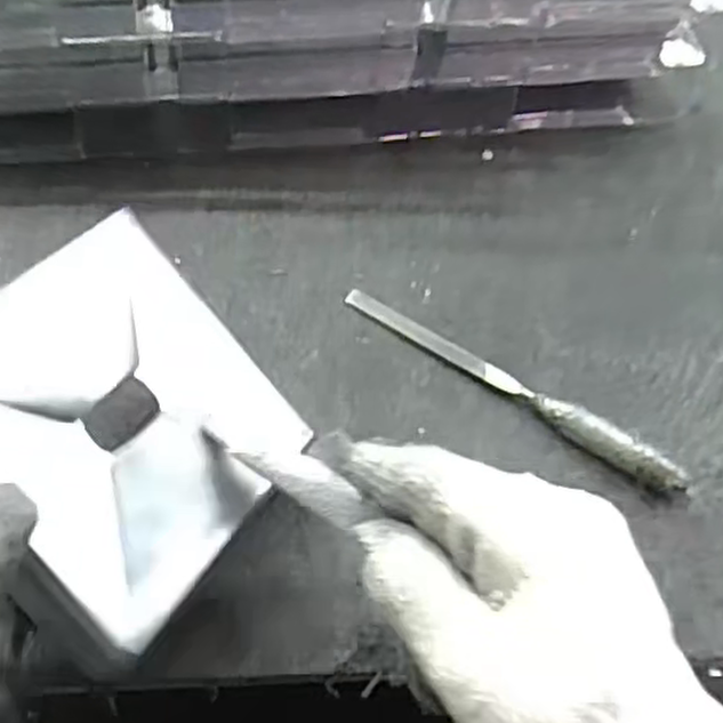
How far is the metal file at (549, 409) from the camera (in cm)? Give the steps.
Endpoints: (353, 288), (686, 491)
Physical size: about 18.3 cm
Size in pixels = sqrt((686 - 353)^2 + (491 - 288)^2) = 390 px
Focal length: about 850 px
Distance from the camera = focal length * physical size / size in pixels = 850 * 18.3 / 390 = 39.9 cm
